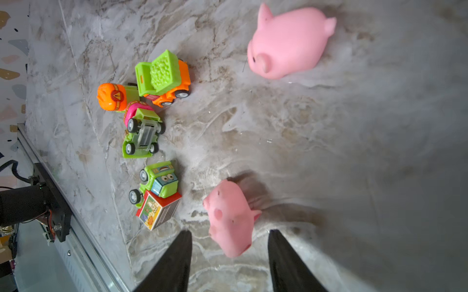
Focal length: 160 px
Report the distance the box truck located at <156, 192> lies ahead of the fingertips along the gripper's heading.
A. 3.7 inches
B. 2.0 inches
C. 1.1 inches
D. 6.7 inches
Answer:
B.
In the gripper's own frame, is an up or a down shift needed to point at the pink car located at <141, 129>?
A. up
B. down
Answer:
A.
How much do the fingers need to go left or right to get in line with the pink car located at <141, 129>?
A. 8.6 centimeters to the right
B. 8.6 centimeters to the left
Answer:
B.
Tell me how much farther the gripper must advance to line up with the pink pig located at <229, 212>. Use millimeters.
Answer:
15 millimeters
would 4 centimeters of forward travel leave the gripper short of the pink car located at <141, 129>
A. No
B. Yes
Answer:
B.
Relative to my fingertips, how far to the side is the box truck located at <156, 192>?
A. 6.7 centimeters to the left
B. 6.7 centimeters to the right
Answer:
A.
